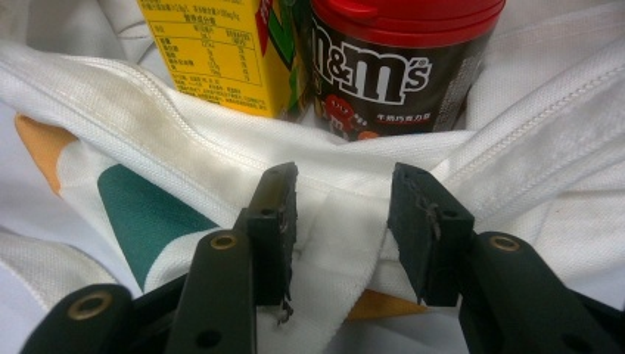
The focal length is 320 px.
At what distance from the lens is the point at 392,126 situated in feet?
0.386

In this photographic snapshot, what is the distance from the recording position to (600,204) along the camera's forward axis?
115 millimetres

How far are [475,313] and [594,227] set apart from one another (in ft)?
0.271

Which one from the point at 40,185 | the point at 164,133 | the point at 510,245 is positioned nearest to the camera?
the point at 510,245

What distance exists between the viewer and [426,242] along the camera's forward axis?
0.228ft

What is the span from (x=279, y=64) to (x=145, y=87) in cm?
5.0

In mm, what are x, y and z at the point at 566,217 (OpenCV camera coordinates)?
(91, 15, 114)

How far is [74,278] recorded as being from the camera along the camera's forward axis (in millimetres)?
97

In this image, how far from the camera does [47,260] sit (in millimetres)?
107

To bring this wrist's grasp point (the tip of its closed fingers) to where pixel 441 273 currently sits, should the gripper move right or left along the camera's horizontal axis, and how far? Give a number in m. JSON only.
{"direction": "right", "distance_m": 0.019}

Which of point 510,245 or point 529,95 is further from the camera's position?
point 529,95

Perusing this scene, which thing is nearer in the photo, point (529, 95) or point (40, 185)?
point (529, 95)

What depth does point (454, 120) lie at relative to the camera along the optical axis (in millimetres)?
128

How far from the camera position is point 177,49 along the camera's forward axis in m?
0.109

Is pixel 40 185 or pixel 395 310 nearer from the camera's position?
pixel 395 310

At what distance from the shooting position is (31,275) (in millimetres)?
95

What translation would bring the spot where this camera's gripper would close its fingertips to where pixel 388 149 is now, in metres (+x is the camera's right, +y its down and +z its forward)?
(0.018, -0.016, 0.002)

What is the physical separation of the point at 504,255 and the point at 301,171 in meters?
0.075

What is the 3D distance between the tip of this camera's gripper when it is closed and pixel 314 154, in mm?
18

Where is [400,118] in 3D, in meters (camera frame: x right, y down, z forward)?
(0.032, -0.021, 0.115)

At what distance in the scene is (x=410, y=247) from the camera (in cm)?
7.9

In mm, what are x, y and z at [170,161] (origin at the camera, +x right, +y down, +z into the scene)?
(-48, -5, 108)

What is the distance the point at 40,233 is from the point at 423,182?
14.4 centimetres

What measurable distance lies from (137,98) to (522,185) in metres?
0.129

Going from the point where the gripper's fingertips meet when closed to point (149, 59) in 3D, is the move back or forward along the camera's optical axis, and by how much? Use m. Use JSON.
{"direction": "forward", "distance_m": 0.081}

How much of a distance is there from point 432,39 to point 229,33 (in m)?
0.061

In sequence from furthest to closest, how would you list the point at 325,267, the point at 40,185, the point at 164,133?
the point at 40,185, the point at 164,133, the point at 325,267
